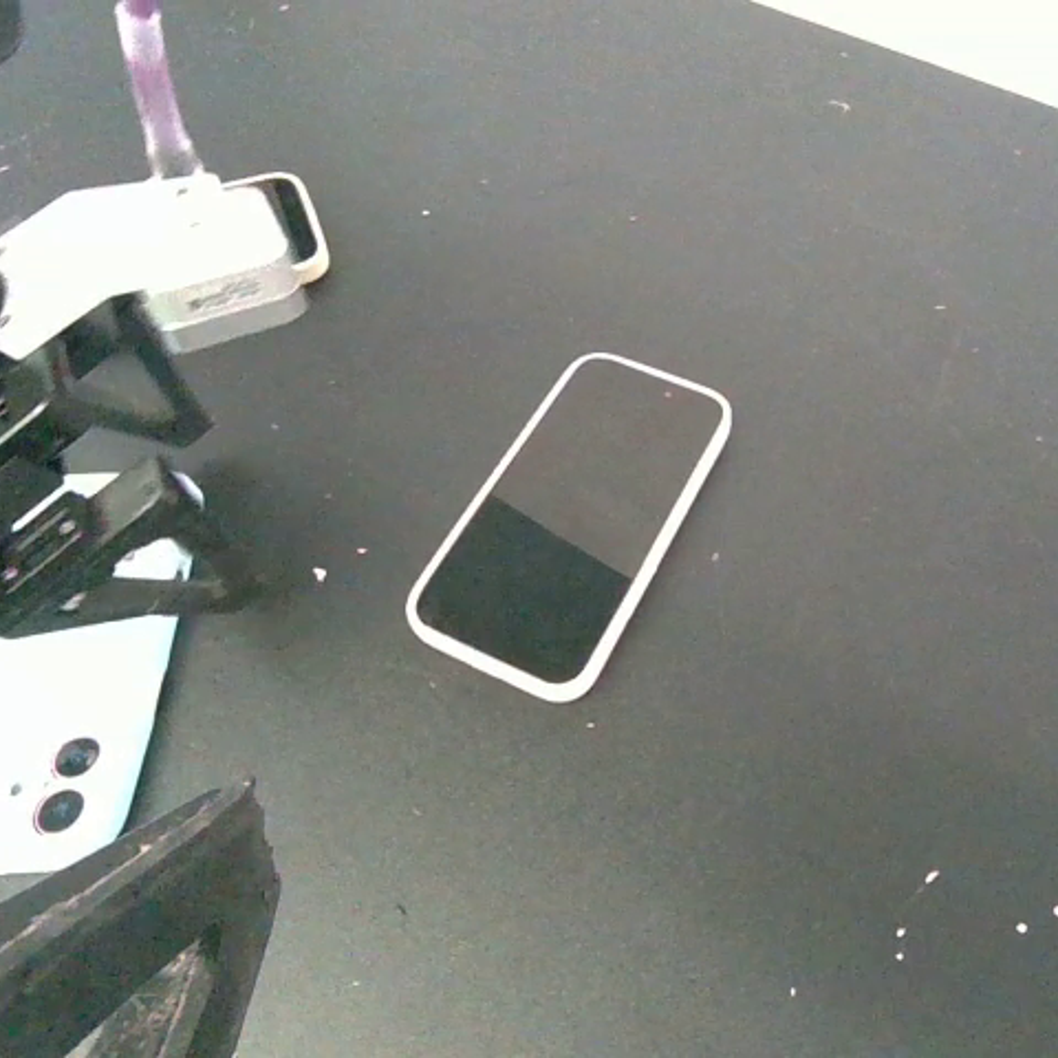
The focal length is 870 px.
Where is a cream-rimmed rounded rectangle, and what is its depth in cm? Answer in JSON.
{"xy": [556, 693], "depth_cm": 29.9}
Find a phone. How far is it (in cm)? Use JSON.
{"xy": [532, 589], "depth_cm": 32.0}
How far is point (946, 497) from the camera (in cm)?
35.7
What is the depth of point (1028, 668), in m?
0.316
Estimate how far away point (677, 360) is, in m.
0.395
